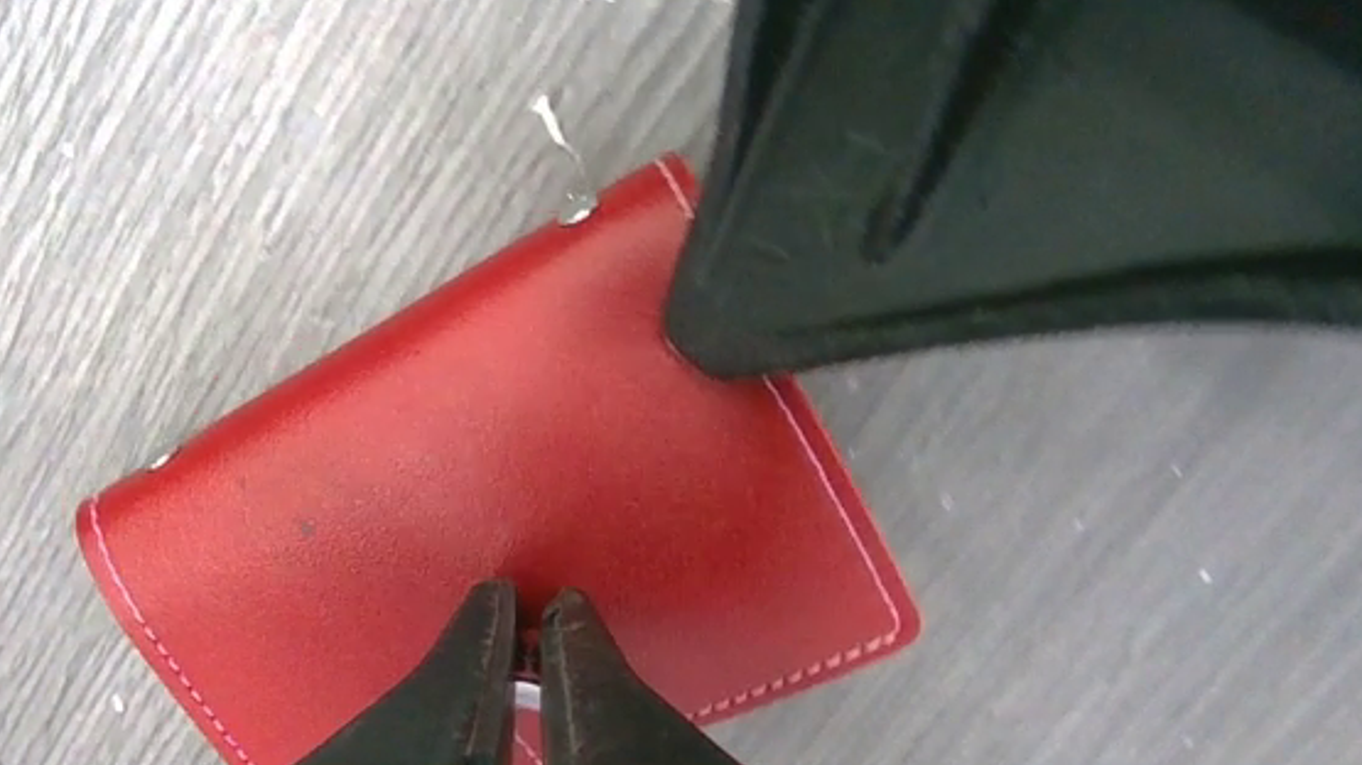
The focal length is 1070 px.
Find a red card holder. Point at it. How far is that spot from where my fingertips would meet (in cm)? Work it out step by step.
Where the fingertips would meet: pixel (522, 610), depth ≈ 14.9 cm
Red card holder: pixel (501, 445), depth ≈ 14.7 cm
Forward = object depth - fingertip depth = 14.7 - 14.9 = -0.2 cm
Right of the fingertips ≈ -0.3 cm
Down from the fingertips ≈ -2.3 cm
Distance = √(forward² + right² + down²) = √((-0.2)² + (-0.3)² + (-2.3)²) = 2.3 cm
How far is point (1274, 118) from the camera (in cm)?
7.8
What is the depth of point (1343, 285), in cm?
7.5
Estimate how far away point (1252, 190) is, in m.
0.081
